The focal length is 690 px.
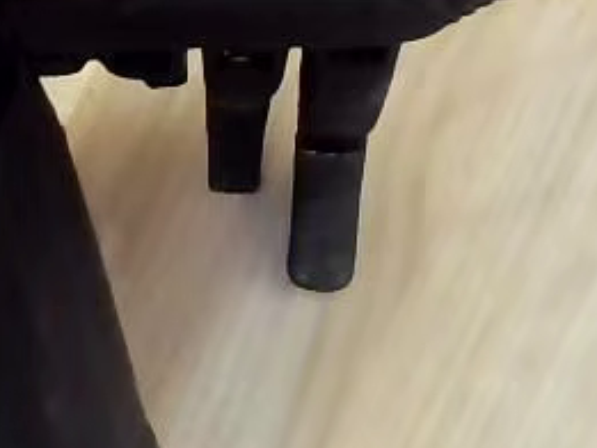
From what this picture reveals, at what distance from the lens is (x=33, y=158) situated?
0.188 feet

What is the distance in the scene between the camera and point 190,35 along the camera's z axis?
71mm

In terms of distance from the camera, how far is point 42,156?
0.06m

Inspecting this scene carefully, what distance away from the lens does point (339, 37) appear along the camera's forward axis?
7.7 centimetres

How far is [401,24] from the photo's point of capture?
77mm

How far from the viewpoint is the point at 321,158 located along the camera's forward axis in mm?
157

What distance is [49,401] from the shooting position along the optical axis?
2.26 inches

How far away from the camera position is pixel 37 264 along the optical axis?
57 mm

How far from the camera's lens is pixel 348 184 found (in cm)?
16.2
